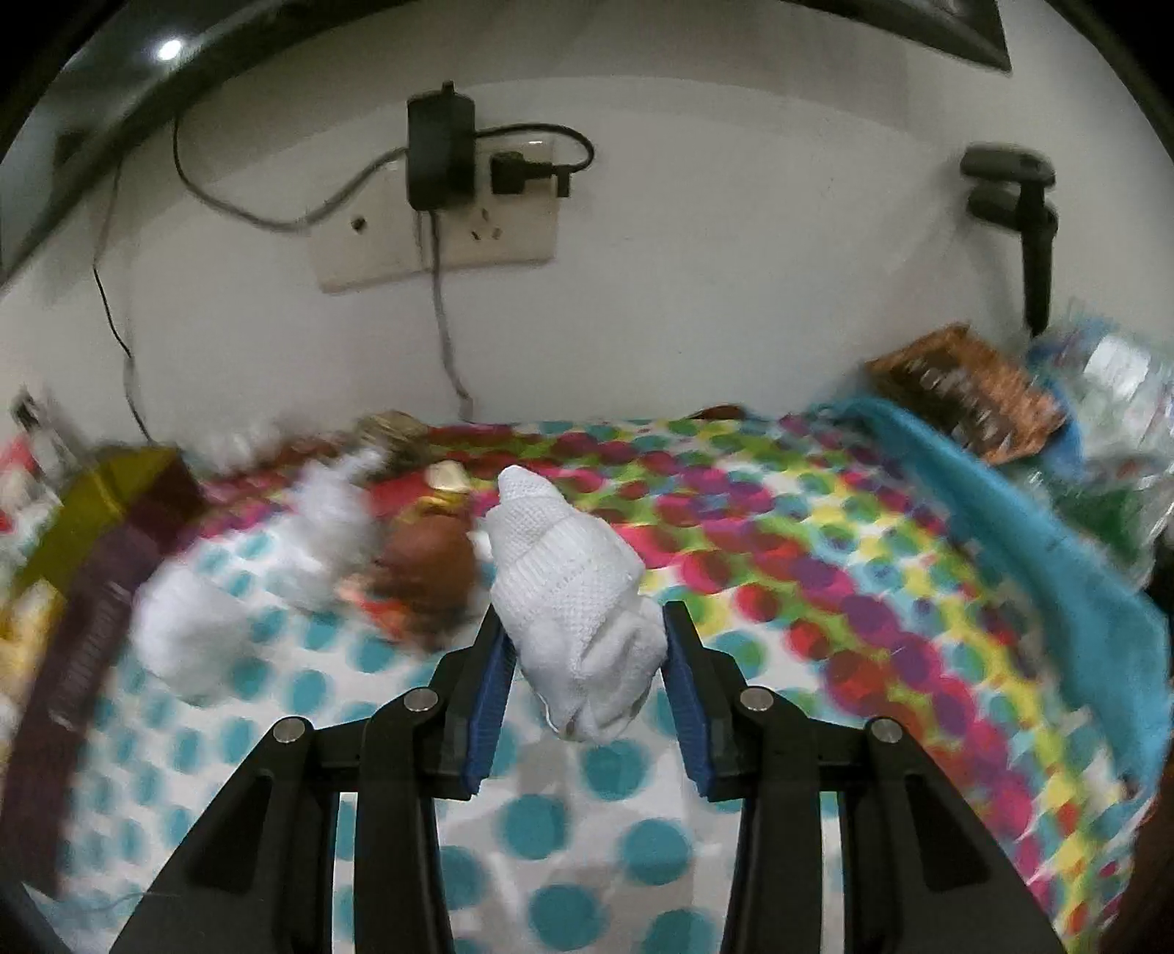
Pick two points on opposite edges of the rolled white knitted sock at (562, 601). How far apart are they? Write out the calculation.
True size ≈ 3.6 cm
Edges: (503, 627), (644, 566)
Apparent size = √((644 − 503)² + (627 − 566)²) = 154 px
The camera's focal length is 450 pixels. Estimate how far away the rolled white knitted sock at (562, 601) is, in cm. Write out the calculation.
Distance = focal length × true size ÷ apparent size = 450 × 3.6 ÷ 154 = 10.5 cm
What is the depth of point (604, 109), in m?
0.199
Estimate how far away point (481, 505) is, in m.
0.253
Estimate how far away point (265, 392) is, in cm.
31.0
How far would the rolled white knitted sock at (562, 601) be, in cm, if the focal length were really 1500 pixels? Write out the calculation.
Distance = focal length × true size ÷ apparent size = 1500 × 3.6 ÷ 154 = 35.1 cm
